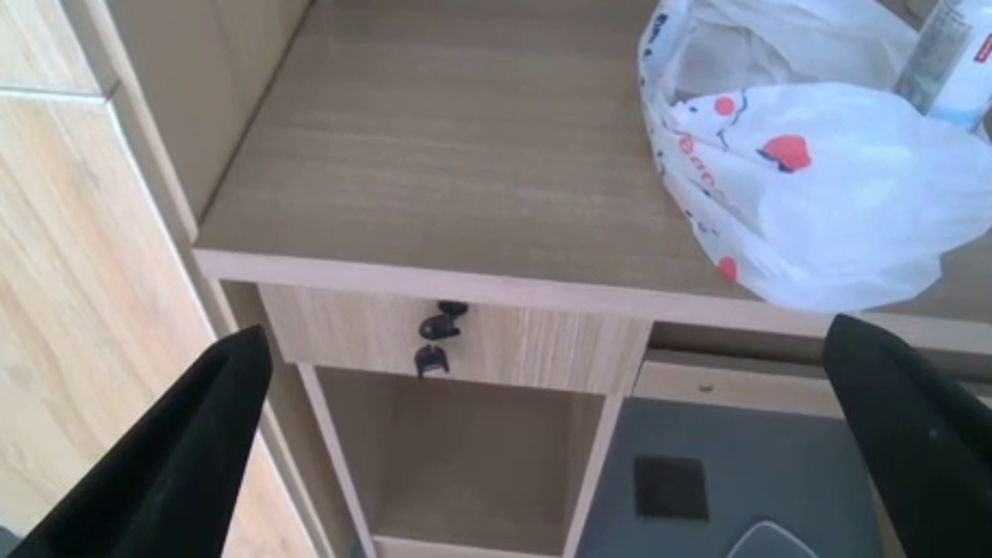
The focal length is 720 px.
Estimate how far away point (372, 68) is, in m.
0.603
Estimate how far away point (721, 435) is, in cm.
117.9
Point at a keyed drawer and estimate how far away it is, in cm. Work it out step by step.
Position in the image: (524, 348)
Opposite edges: (273, 324), (638, 358)
Apparent span = sqrt((638 - 273)**2 + (358 - 324)**2) = 367 px
Actual span ~ 28.2 cm
Depth = focal length * actual span / apparent span = 720 * 28.2 / 367 = 55.3 cm
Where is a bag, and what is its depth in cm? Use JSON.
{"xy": [832, 187], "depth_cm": 39.3}
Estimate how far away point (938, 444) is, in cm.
10.0
